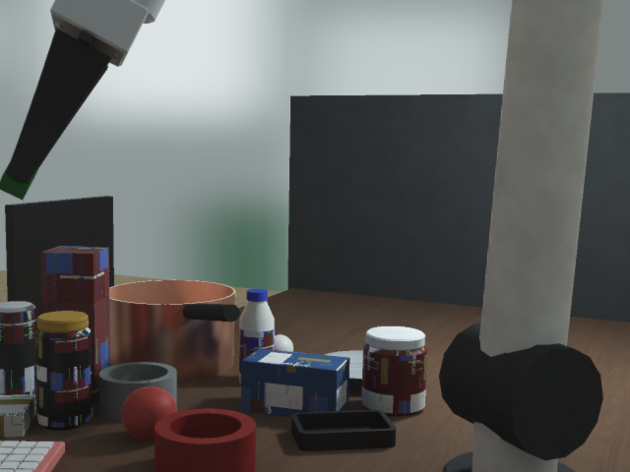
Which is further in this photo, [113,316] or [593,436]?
[113,316]

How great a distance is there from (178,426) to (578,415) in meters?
0.41

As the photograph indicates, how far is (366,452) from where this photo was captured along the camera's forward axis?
3.021 ft

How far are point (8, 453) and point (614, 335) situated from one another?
109.3cm

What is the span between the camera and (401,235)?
1797mm

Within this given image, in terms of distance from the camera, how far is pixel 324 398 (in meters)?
1.02

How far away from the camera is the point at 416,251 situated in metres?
1.79

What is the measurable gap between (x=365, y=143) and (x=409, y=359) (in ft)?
2.81

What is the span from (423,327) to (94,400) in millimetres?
686

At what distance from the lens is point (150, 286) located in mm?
1327

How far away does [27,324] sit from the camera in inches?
40.14

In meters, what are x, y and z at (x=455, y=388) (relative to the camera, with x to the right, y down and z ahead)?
(0.133, 0.145, 0.779)

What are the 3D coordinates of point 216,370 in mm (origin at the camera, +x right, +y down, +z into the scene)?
(-145, 198, 1198)

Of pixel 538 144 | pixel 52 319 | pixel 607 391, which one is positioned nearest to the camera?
pixel 538 144

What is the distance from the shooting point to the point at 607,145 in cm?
160.8

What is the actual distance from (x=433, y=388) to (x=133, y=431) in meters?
0.45

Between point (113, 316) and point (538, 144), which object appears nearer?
point (538, 144)

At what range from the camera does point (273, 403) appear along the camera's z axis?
3.400ft

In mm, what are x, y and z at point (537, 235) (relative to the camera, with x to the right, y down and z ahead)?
(195, 0, 722)

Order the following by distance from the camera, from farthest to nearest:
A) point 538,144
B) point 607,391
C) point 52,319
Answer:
point 607,391 > point 52,319 > point 538,144

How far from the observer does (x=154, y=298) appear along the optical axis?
1332 millimetres

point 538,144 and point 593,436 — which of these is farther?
point 593,436

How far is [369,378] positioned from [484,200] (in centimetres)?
76.9
